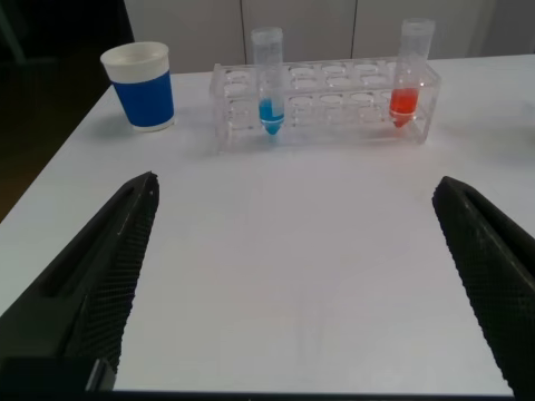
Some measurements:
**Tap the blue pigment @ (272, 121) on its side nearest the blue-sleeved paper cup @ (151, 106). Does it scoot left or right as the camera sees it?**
Right

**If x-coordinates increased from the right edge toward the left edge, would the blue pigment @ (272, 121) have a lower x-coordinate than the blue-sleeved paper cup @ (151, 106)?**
Yes

